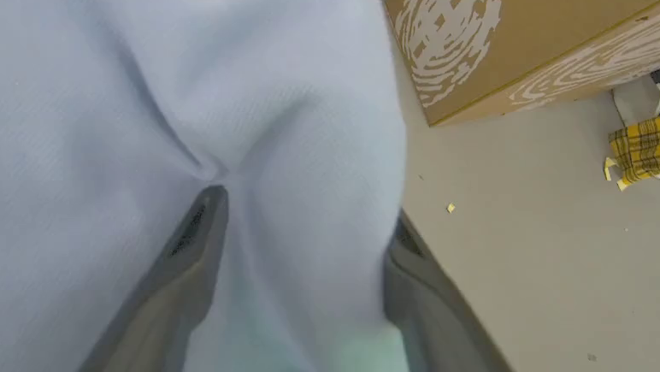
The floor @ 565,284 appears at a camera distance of 73.0 centimeters.
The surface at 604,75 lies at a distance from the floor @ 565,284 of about 34.8 centimeters.
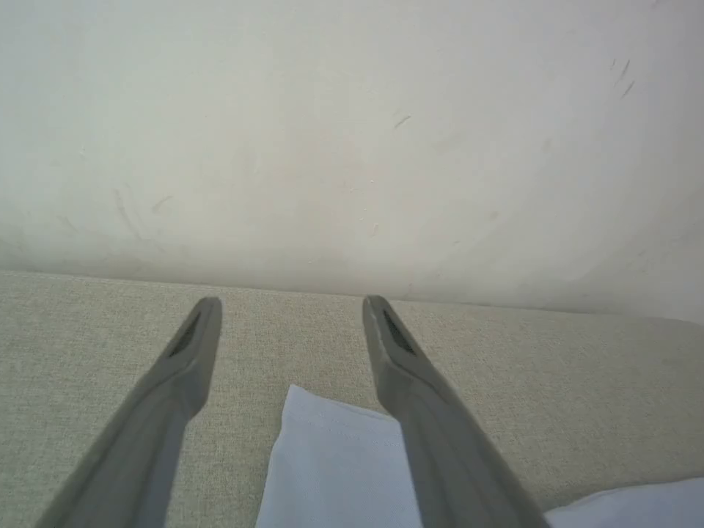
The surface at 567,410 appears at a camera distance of 32.1 centimeters.
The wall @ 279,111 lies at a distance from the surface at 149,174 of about 14.3 centimeters.
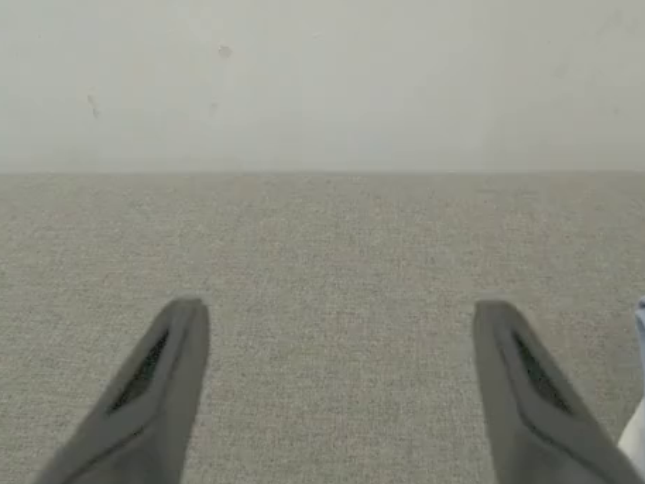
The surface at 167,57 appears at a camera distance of 58.8 centimeters.
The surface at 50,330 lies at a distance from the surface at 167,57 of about 32.6 centimeters.
